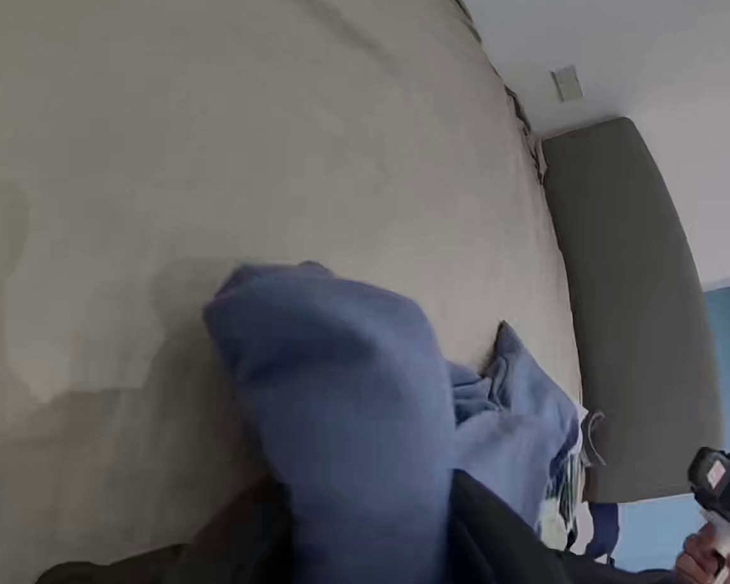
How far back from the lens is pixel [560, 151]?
136.2 cm
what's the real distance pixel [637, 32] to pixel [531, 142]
67.4 cm
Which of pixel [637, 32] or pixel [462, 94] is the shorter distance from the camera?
pixel [462, 94]
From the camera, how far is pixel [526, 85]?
121.1 cm
